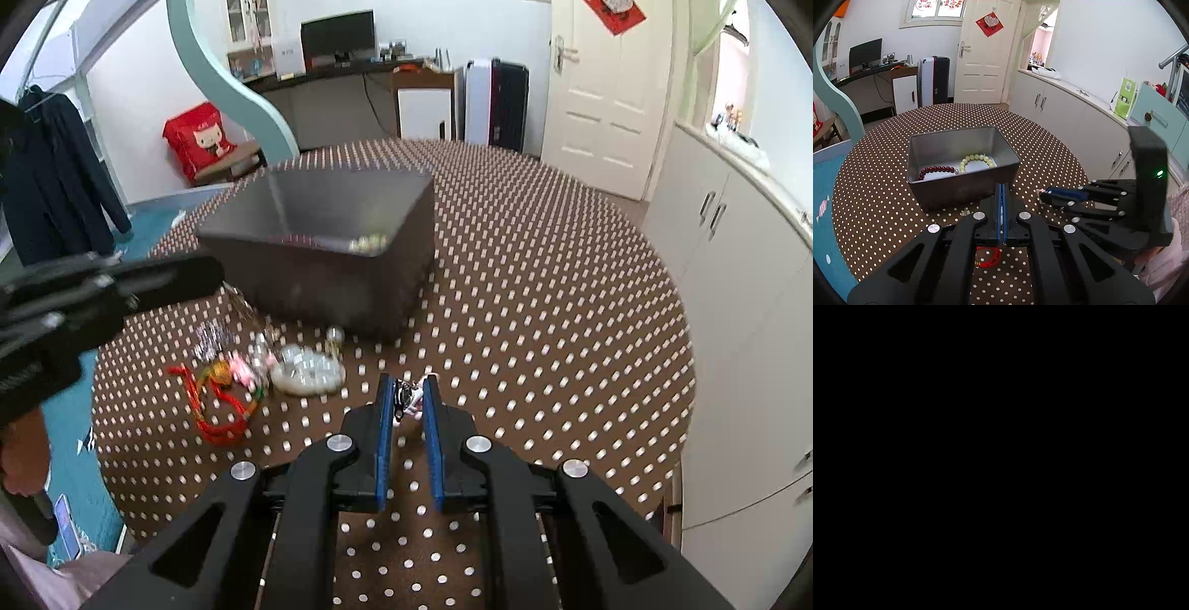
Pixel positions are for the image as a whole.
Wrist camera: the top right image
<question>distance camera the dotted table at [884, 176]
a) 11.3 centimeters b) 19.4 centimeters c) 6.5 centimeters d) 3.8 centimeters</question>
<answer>b</answer>
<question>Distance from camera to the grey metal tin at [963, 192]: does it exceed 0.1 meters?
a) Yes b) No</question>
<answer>a</answer>
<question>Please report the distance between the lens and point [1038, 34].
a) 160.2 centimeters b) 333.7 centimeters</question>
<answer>b</answer>
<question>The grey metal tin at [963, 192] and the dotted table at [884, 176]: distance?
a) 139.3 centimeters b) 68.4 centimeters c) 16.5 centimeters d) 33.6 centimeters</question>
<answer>c</answer>
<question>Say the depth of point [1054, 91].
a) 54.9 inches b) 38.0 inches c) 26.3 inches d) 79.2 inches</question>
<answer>b</answer>
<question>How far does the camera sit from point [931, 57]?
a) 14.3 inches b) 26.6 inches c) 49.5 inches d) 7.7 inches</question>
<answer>c</answer>
